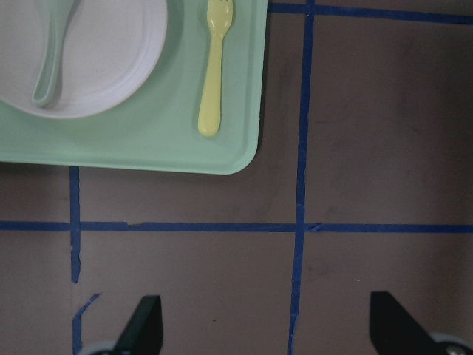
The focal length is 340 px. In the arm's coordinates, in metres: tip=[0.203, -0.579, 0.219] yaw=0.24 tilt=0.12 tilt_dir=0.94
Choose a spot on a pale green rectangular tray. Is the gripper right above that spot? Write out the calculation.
Pale green rectangular tray: at (148, 133)
Spot straight below the gripper: (233, 225)
Offset right in the picture ≈ -0.086 m
Offset up in the picture ≈ 0.101 m
Picture right, in the arm's axes = (cos(yaw), sin(yaw)) = (cos(0.24), sin(0.24)) = (0.971, 0.238)
Picture up, in the arm's axes = (-sin(yaw), cos(yaw)) = (-0.238, 0.971)
Move = offset right × picture right + offset up × picture up = -0.086 × (0.971, 0.238) + 0.101 × (-0.238, 0.971) = (-0.108, 0.078) m
Goal = tip + move = (0.203, -0.579) + (-0.108, 0.078) = (0.095, -0.501) m
Distance to move = √((-0.108)² + 0.078²) = 0.133 m
Lined up (within 0.02 m)? 0.133 ≥ 0.02, so no
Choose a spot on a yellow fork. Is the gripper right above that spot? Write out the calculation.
Yellow fork: at (219, 11)
Spot straight below the gripper: (233, 225)
Offset right in the picture ≈ -0.011 m
Offset up in the picture ≈ 0.222 m
Picture right, in the arm's axes = (cos(yaw), sin(yaw)) = (cos(0.24), sin(0.24)) = (0.971, 0.238)
Picture up, in the arm's axes = (-sin(yaw), cos(yaw)) = (-0.238, 0.971)
Move = offset right × picture right + offset up × picture up = -0.011 × (0.971, 0.238) + 0.222 × (-0.238, 0.971) = (-0.064, 0.213) m
Goal = tip + move = (0.203, -0.579) + (-0.064, 0.213) = (0.139, -0.366) m
Distance to move = √((-0.064)² + 0.213²) = 0.222 m
Lined up (within 0.02 m)? 0.222 ≥ 0.02, so no
